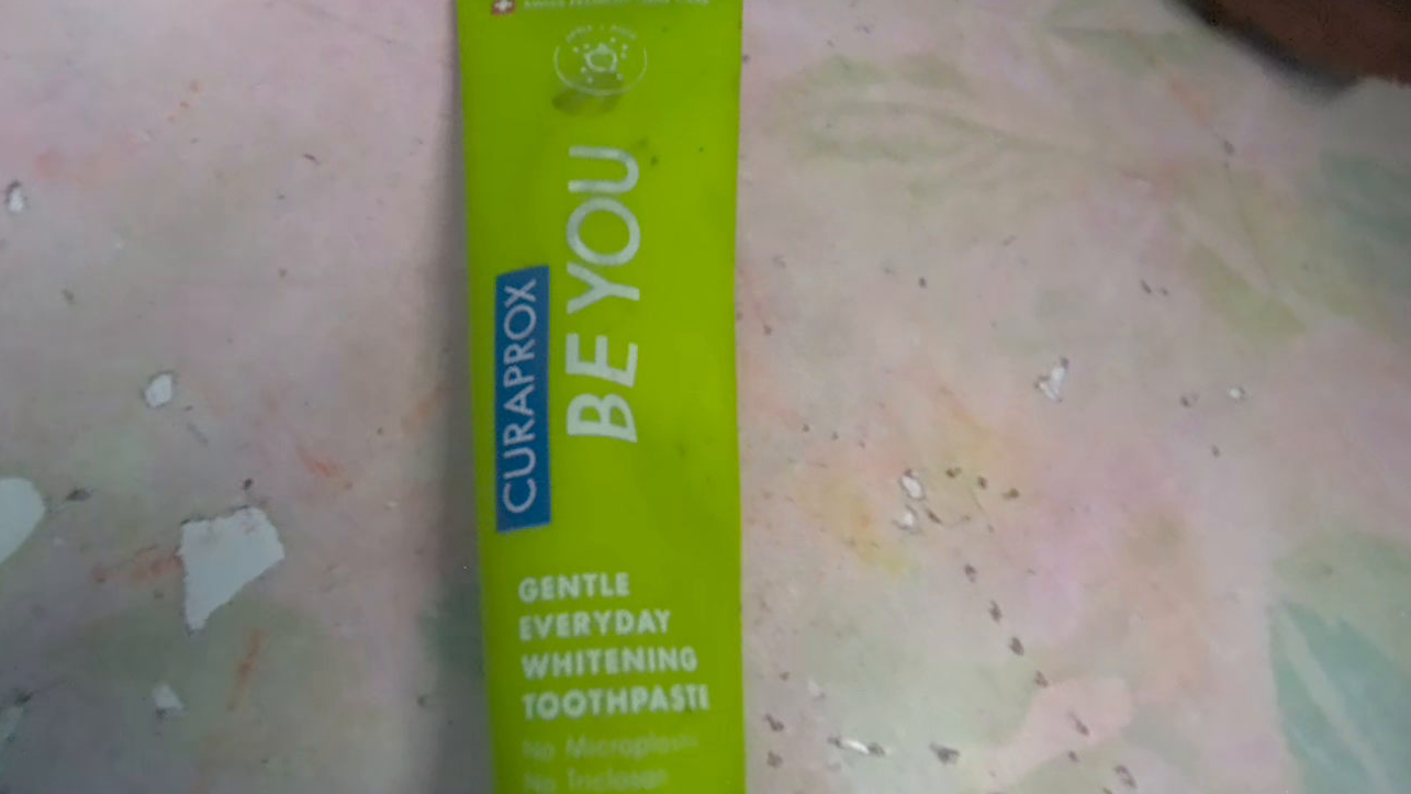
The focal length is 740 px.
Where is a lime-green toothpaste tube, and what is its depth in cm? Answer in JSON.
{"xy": [598, 47], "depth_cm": 9.9}
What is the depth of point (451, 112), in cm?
11.6
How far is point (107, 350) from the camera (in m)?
0.10
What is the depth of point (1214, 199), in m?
0.12
